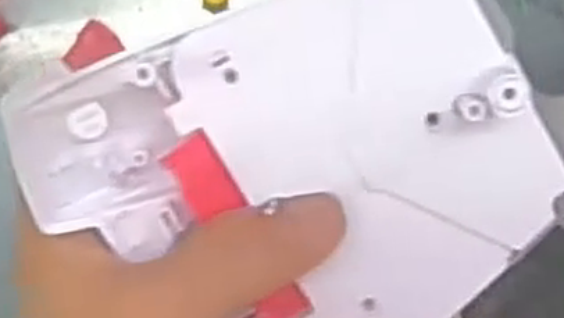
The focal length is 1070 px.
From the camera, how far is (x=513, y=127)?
0.232 m

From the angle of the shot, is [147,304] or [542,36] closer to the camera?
[147,304]

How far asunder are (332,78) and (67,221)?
0.225 ft

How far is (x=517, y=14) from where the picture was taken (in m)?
0.314

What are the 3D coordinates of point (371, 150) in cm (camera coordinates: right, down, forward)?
(2.0, -0.2, 23.5)

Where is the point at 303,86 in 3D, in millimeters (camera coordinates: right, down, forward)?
(5, -16, 234)

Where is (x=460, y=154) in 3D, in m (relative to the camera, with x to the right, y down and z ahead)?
(0.039, -0.001, 0.234)

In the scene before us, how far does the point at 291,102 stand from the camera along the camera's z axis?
0.770ft

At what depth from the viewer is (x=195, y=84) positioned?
23.4 centimetres

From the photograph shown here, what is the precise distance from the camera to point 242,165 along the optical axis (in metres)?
0.238

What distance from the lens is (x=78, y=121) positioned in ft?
0.786

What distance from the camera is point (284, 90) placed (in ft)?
0.768

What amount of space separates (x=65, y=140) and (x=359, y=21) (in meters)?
0.070

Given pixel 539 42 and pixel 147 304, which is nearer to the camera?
pixel 147 304

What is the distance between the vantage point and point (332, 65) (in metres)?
0.233

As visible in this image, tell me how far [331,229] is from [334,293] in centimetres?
1.8

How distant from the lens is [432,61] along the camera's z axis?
9.08 inches

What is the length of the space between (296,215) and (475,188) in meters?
0.041

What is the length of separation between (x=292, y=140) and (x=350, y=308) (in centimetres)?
4.1

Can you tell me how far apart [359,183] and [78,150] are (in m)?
0.063
